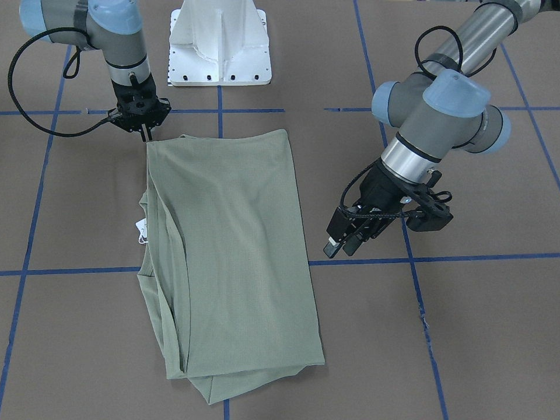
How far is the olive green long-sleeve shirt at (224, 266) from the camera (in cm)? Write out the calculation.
True size ≈ 35.3 cm
Endpoints: (138, 278), (309, 253)
Apparent size = √((309 - 138)² + (278 - 253)²) = 173 px
Focal length ≈ 400 px
Distance from the camera = focal length · true size / apparent size = 400 · 35.3 / 173 = 81.6 cm
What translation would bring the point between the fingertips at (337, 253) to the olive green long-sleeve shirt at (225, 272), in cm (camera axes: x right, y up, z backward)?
-20.4, -5.0, -10.9
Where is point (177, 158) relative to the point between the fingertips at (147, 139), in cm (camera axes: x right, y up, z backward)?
7.0, -4.6, 0.4
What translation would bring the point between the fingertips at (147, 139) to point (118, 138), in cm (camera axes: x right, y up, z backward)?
-7.9, 0.9, -3.9
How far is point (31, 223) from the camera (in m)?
0.852
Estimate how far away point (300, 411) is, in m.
0.727
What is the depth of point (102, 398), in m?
0.723
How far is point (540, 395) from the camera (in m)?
0.755
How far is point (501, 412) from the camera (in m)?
0.739
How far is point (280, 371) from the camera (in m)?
0.736
